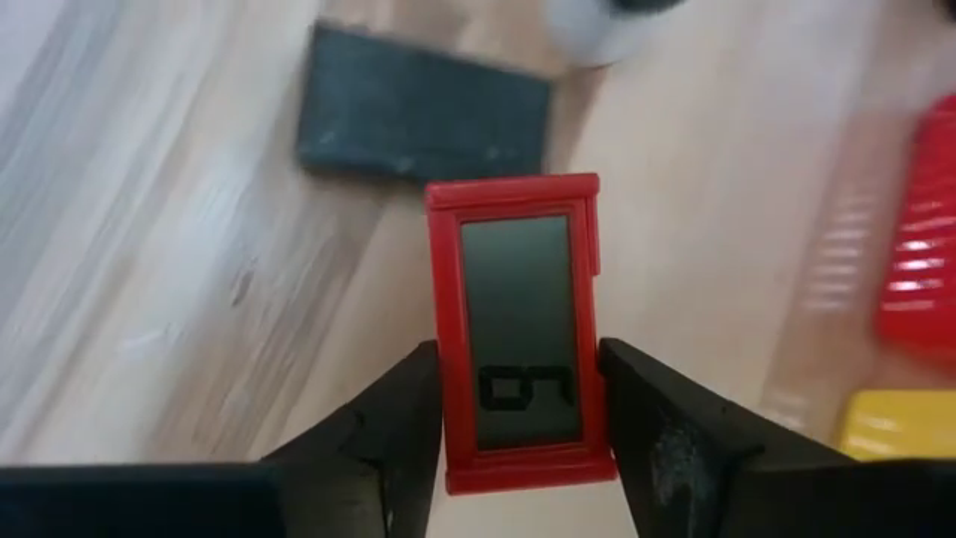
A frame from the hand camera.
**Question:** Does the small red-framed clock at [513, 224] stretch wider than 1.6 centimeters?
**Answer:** Yes

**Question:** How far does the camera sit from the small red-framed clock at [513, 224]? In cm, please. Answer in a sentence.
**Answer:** In this image, the depth of the small red-framed clock at [513, 224] is roughly 9.7 centimeters.

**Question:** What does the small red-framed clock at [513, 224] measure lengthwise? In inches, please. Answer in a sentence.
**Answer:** The object referred to as the small red-framed clock at [513, 224] is roughly 2.4 inches long.

